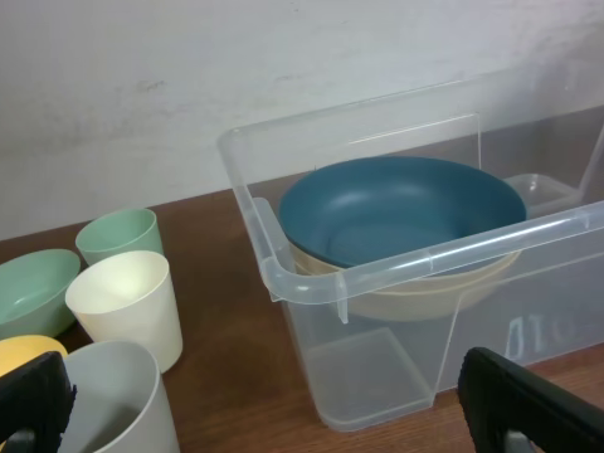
How far the fingers are from the yellow bowl at 4,356? Roughly is fine.
31 cm in a straight line.

Exercise: find the lateral displacement from the fingertips to the blue bowl at 373,208. Roughly is fine.
It's 11 cm right.

What is the remaining forward travel for the fingers to reach the green bowl at 9,306? Roughly is fine.
Around 28 cm forward.

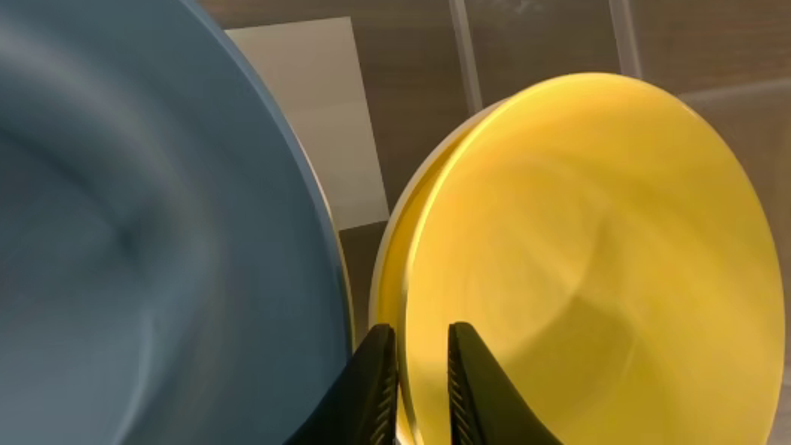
How far the fingers are from the yellow bowl at 579,241? Roughly is fine.
8 cm in a straight line.

Exercise: find the lateral displacement from the fingertips to the blue bowl at 151,326. Roughly is fine.
It's 7 cm left.

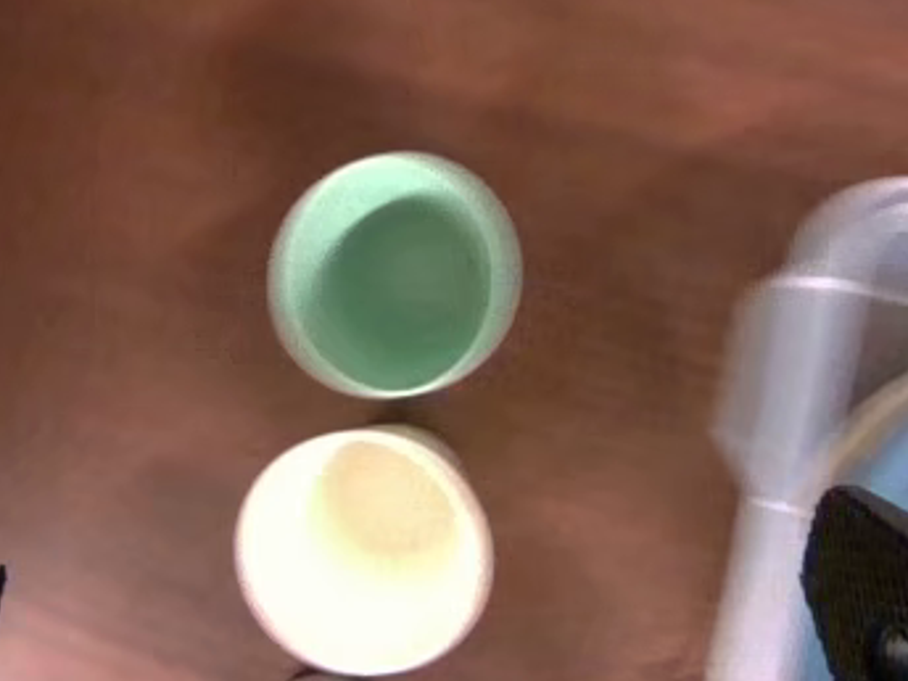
How far the fingers are from the green cup? Roughly is fine.
26 cm in a straight line.

